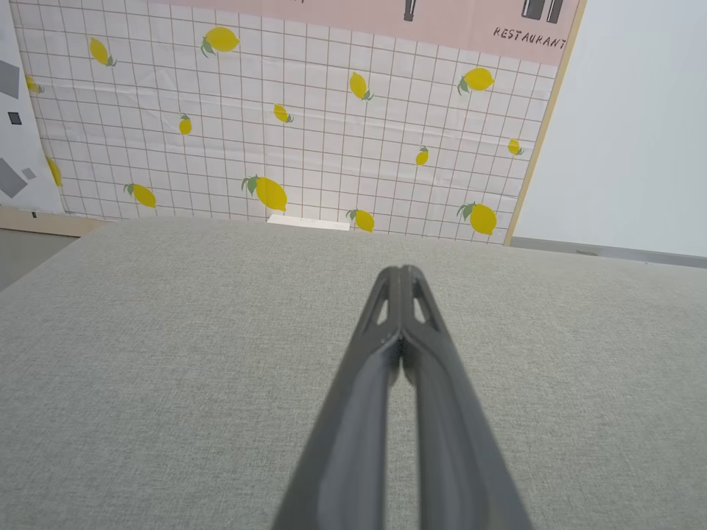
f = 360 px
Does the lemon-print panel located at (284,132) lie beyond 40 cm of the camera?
Yes
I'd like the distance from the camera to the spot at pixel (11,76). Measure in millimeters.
The depth is 870 mm.
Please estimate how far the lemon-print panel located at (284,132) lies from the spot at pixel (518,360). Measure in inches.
I get 31.6 in.
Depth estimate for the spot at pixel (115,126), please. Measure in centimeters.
I'd say 92.8 cm.
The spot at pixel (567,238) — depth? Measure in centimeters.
The depth is 120.9 cm.
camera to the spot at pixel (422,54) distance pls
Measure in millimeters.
806 mm from the camera.
